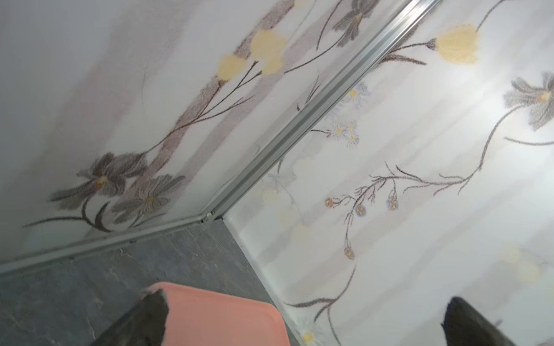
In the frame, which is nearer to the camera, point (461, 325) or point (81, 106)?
point (461, 325)

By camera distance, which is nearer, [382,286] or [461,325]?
[461,325]

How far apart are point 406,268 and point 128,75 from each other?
1.725ft

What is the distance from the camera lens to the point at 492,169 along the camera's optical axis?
0.46m

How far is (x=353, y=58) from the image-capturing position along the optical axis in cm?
51.6

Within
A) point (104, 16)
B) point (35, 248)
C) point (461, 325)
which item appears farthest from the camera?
point (35, 248)

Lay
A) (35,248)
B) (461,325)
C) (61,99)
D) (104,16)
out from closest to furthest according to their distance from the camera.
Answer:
1. (461,325)
2. (104,16)
3. (61,99)
4. (35,248)

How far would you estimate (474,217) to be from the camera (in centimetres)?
47.5

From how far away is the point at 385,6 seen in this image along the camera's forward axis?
17.32 inches

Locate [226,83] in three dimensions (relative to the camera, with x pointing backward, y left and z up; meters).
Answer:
(-0.360, 0.063, 0.108)

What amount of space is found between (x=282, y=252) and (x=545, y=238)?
1.563 ft

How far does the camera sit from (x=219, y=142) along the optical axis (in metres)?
0.46

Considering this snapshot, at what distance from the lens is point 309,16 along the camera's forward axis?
13.77 inches

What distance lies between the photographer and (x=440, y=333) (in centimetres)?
50.3

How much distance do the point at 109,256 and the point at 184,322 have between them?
0.13 meters

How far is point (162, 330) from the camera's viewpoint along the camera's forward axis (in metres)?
0.10

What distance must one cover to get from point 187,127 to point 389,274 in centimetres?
43.9

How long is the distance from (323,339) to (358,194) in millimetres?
285

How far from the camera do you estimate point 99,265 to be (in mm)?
382

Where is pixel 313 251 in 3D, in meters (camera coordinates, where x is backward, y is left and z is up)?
(-0.593, -0.080, -0.151)

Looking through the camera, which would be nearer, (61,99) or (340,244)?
(61,99)

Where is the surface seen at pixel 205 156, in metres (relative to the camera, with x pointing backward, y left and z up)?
(-0.474, 0.114, 0.027)

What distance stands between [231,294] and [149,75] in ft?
1.21
